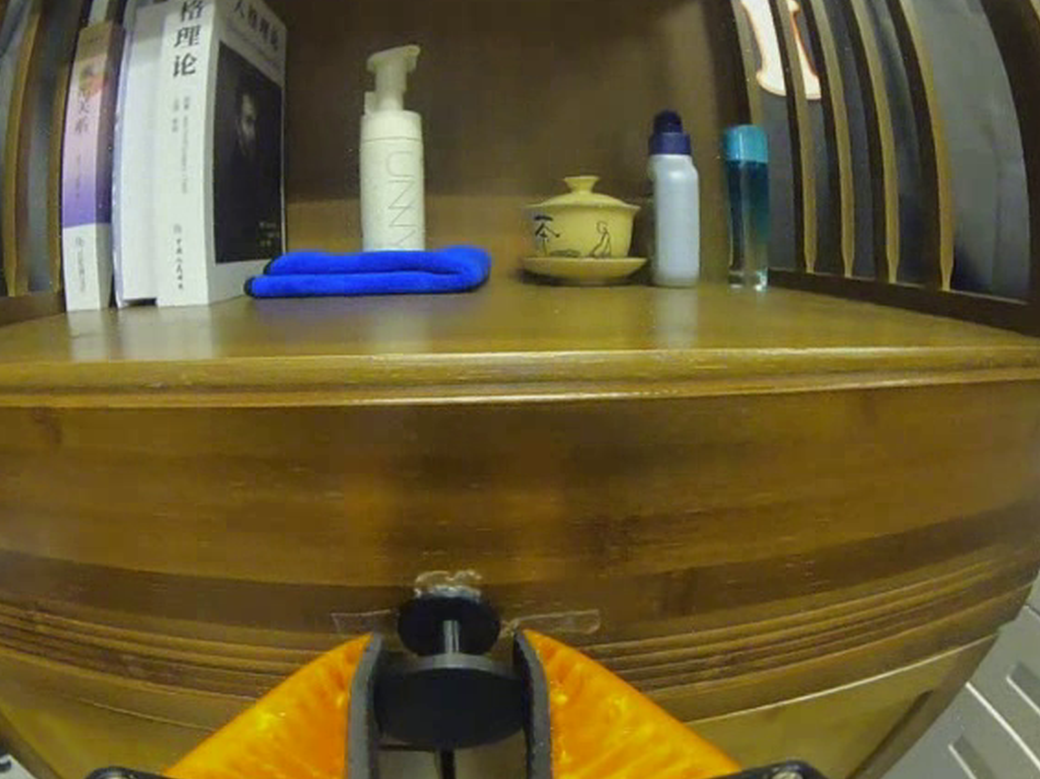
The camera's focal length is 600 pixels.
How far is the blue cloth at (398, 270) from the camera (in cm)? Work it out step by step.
Real size ≈ 13.9 cm
Opposite edges: (260, 275), (489, 268)
Size in pixels = sqrt((489 - 260)^2 + (275 - 268)^2) = 229 px
Depth = focal length * real size / size in pixels = 600 * 13.9 / 229 = 36.4 cm
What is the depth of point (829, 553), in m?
0.149
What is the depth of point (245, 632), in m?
0.156
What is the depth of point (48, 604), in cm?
15.8
